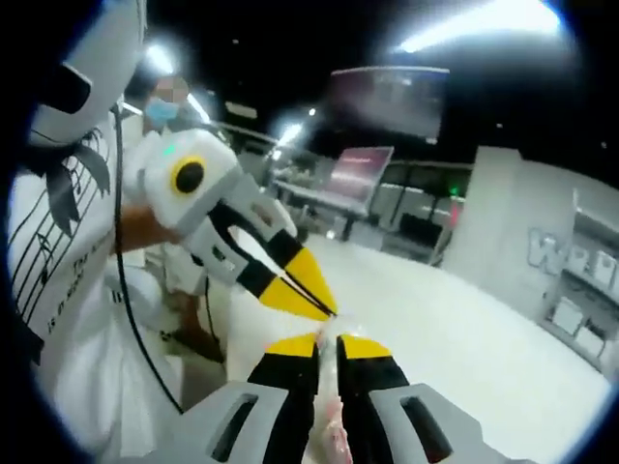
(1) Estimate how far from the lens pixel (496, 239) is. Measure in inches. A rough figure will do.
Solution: 75 inches.
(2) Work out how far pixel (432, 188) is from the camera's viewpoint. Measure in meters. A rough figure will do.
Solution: 3.29 meters.
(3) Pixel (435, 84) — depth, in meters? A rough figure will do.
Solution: 0.48 meters.
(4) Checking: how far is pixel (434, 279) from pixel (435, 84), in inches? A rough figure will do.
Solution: 29 inches.
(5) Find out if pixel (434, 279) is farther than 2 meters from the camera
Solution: No.
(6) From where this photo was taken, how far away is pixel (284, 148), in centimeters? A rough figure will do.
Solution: 423 centimeters.
